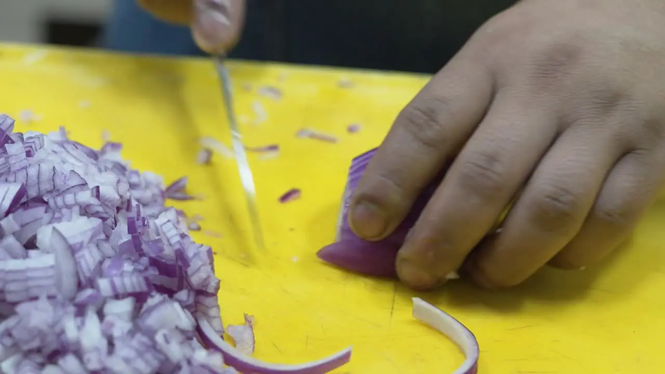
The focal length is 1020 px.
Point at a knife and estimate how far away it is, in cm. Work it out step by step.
Location: (240, 152)
Opposite edges: (217, 55), (263, 250)
Size in pixels = sqrt((263 - 217)**2 + (250 - 55)**2) = 200 px
Physical size ~ 8.0 cm
Distance from the camera = focal length * physical size / size in pixels = 1020 * 8.0 / 200 = 40.8 cm
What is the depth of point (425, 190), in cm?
34.6
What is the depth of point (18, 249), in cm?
29.3
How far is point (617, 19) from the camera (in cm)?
35.9
